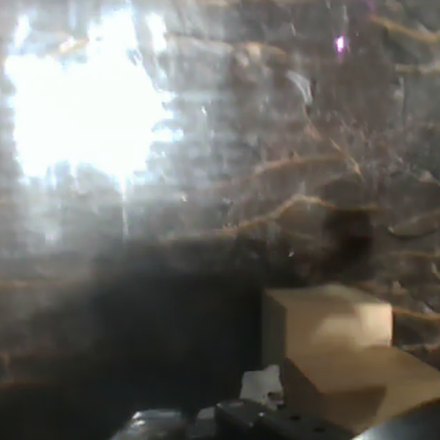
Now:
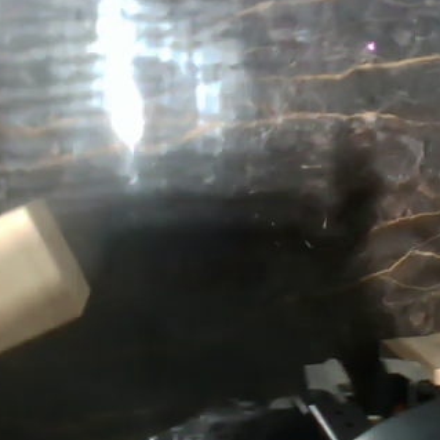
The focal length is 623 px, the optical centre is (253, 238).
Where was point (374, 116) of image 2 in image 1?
[260, 48]
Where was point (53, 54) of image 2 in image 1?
out of view
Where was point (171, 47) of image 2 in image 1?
out of view
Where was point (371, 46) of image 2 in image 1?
out of view
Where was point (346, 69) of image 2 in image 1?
out of view
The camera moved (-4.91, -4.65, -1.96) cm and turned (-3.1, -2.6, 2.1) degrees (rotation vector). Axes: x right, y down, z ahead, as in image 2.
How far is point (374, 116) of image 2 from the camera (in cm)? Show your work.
Match in image 1: (260, 48)
Lens distortion: small
Corrected for the turn = (260, 48) rotated by (3.1, 2.6, -2.1) degrees = (281, 10)
Shift in y = 10 − 116 = -106 px
Pixels from centre = 10 − 238 = -228 px
Depth = (focal length × move down − pixels from centre × move ahead) / shift = (623 × (-4.65) − (-228) × (-1.96)) / (-106) = (-2896.95 − 446.88) / (-106) = -3343.83 / (-106) = 31.5 cm
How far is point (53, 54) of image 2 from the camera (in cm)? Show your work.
Match in image 1: out of view, so can't triangulate
Depth by eye ≈ 28.7 cm
